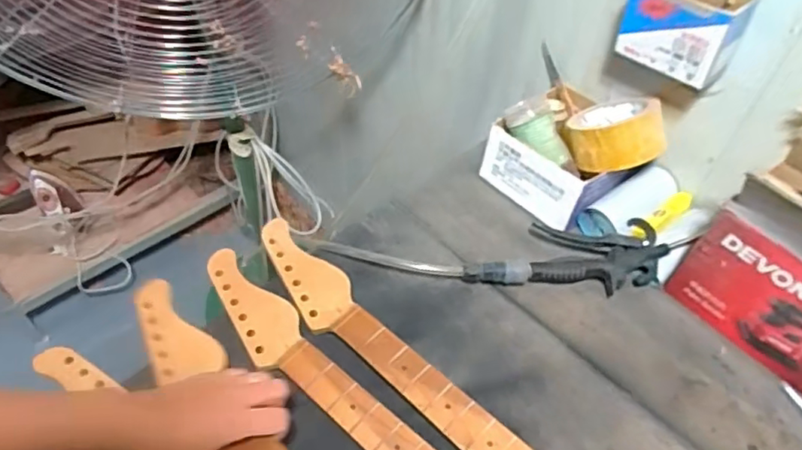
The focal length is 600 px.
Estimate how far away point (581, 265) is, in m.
0.704
